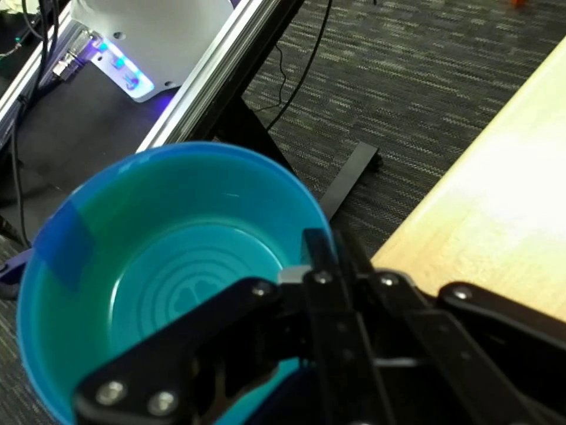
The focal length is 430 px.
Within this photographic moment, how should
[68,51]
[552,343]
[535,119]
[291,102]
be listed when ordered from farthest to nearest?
1. [291,102]
2. [68,51]
3. [535,119]
4. [552,343]

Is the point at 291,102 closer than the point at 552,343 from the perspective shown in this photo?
No

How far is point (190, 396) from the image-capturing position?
8.3cm

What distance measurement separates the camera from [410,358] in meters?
0.10

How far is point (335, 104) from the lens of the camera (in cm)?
141.3

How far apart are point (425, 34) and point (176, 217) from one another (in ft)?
4.59

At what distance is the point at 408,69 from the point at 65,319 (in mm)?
1369

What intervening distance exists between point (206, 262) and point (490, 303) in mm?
127

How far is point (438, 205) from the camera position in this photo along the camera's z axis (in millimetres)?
253

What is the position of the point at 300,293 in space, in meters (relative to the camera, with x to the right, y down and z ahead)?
(0.005, 0.024, 0.127)

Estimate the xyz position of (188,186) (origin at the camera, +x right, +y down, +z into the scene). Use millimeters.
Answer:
(-45, -13, 204)

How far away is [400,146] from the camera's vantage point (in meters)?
1.29

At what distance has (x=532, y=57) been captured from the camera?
4.144 ft

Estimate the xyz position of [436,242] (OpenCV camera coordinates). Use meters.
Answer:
(0.085, 0.017, 0.247)

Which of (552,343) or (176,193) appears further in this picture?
(176,193)

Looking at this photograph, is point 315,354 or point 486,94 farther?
point 486,94

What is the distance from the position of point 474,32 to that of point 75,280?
1445 mm

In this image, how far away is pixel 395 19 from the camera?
57.10 inches

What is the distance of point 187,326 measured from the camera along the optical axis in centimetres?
10.0

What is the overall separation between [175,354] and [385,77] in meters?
1.42

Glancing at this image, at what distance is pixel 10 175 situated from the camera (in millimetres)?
524

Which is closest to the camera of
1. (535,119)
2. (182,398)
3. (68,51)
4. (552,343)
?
(182,398)

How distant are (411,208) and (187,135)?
895 millimetres
